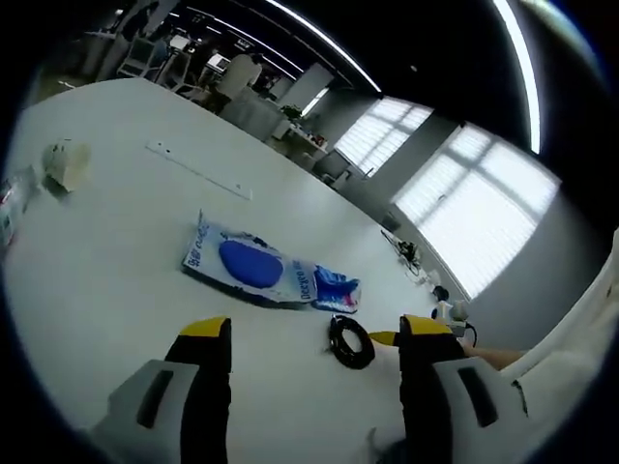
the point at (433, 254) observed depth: 2.00m
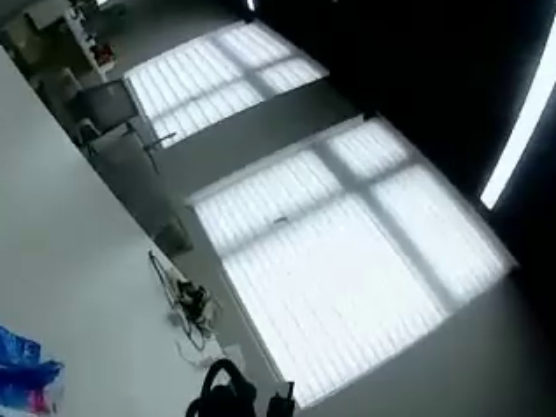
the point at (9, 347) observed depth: 0.28m
